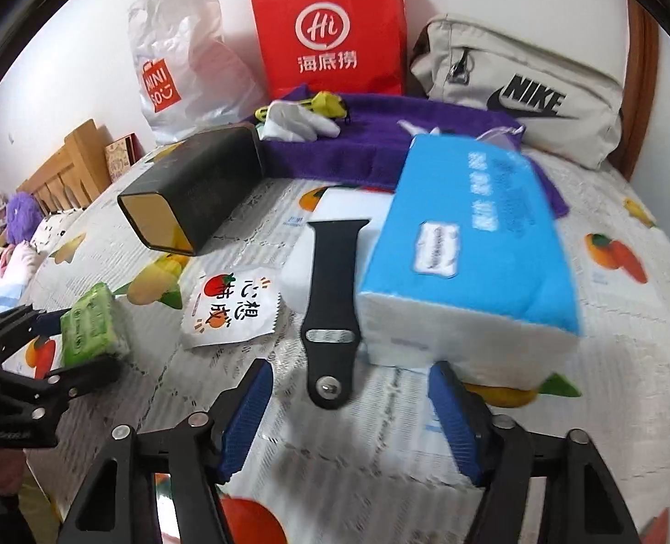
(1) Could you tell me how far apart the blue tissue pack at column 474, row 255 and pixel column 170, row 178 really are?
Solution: 19.6 centimeters
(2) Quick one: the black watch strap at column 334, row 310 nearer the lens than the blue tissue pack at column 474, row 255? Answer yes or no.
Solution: No
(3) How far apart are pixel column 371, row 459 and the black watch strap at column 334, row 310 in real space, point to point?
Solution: 6.8 centimeters
